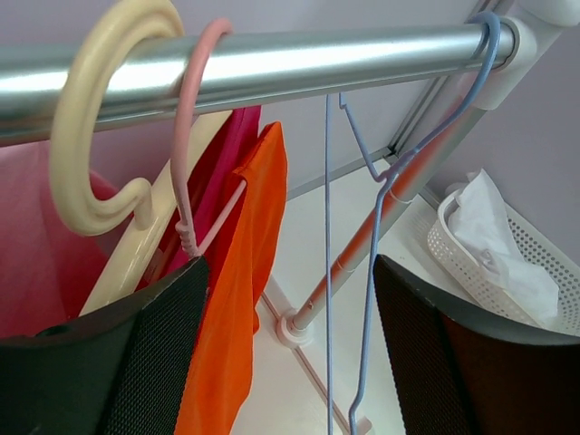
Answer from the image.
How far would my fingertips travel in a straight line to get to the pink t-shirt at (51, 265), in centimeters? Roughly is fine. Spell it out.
Twenty-three centimetres.
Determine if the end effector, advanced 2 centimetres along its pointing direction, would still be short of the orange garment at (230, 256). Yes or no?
Yes.
